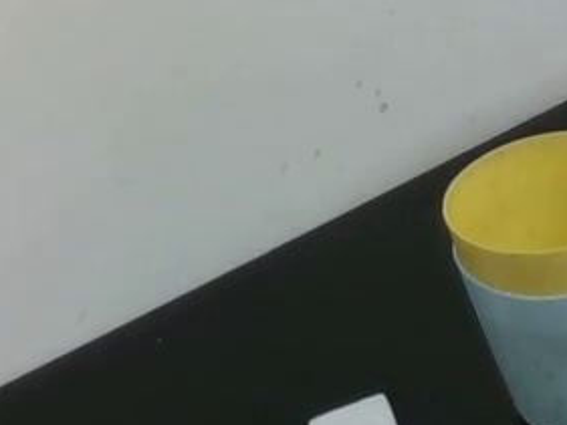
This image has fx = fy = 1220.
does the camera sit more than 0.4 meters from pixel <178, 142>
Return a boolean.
True
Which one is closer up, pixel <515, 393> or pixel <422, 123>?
Pixel <515, 393>
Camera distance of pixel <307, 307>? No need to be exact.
About 0.63 meters
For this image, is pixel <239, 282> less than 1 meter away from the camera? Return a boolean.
True
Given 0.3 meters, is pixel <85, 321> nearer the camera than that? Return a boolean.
False
